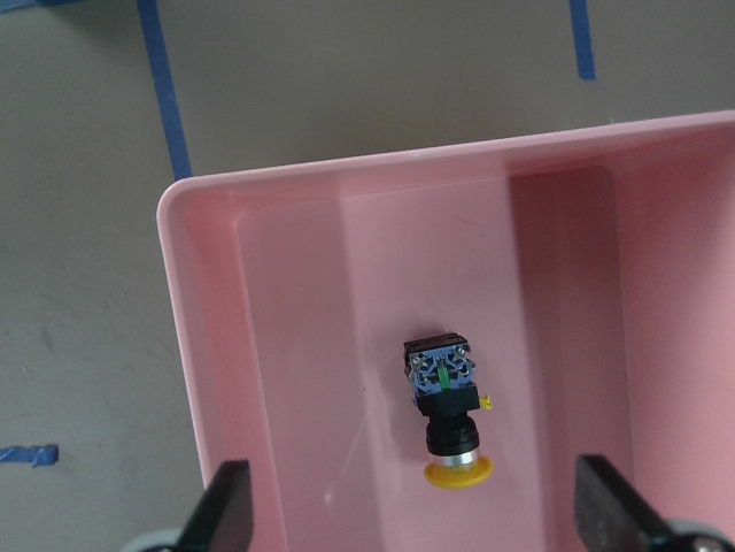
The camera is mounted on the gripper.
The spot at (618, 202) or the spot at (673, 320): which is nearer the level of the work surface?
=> spot at (618, 202)
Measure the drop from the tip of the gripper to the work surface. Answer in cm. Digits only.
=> 14.9
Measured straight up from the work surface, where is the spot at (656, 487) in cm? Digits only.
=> 1.9
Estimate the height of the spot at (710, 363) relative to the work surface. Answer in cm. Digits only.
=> 6.1
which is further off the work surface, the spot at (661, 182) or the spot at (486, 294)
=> spot at (661, 182)
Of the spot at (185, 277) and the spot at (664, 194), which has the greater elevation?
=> spot at (185, 277)
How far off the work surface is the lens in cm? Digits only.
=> 30.1
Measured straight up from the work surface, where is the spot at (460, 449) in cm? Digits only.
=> 3.5
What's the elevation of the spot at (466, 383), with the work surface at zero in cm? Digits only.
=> 3.1
